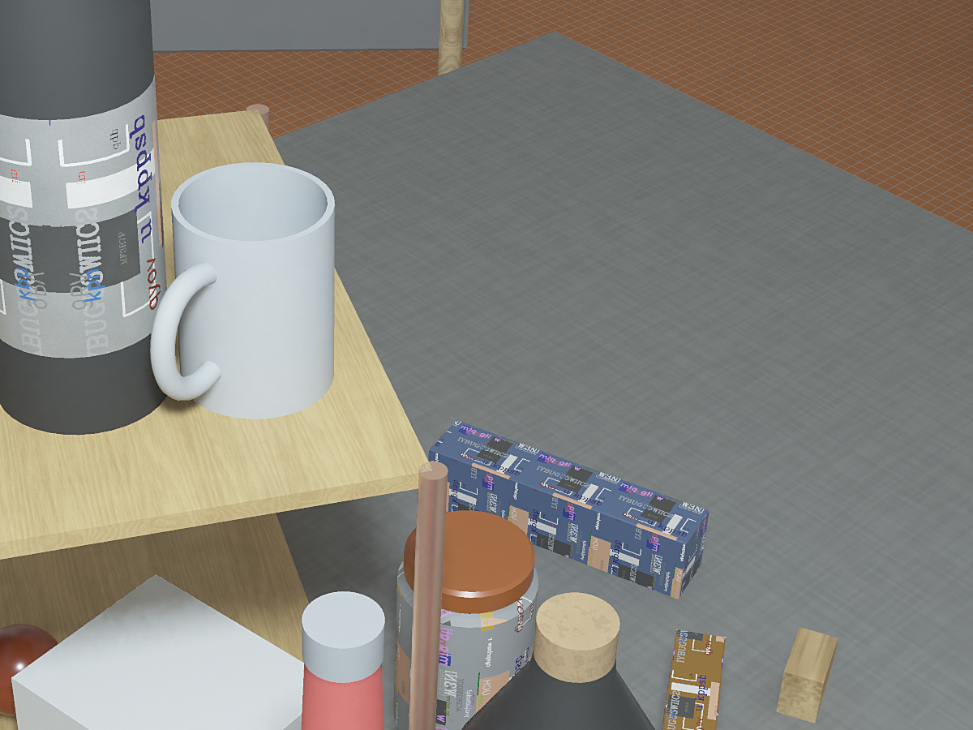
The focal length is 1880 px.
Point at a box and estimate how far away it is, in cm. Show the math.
Position in the image: (575, 508)
Edges: (549, 550), (580, 465)
Apparent size = √((580 - 549)² + (550 - 465)²) = 90 px
Real size ≈ 5.7 cm
Depth = focal length × real size / apparent size = 1880 × 5.7 / 90 = 119.1 cm
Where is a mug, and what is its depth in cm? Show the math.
Position in the image: (249, 292)
Edges: (241, 418), (243, 163)
Apparent size = √((243 - 241)² + (418 - 163)²) = 255 px
Real size ≈ 11.0 cm
Depth = focal length × real size / apparent size = 1880 × 11.0 / 255 = 81.1 cm
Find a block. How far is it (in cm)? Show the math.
Position in the image: (807, 675)
Edges: (794, 716), (819, 633)
Apparent size = √((819 - 794)² + (716 - 633)²) = 87 px
Real size ≈ 5.0 cm
Depth = focal length × real size / apparent size = 1880 × 5.0 / 87 = 108.0 cm
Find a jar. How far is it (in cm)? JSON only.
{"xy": [471, 616], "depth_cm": 96.7}
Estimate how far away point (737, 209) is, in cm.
153.5
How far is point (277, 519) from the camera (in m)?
1.176
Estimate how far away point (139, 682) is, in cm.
97.4
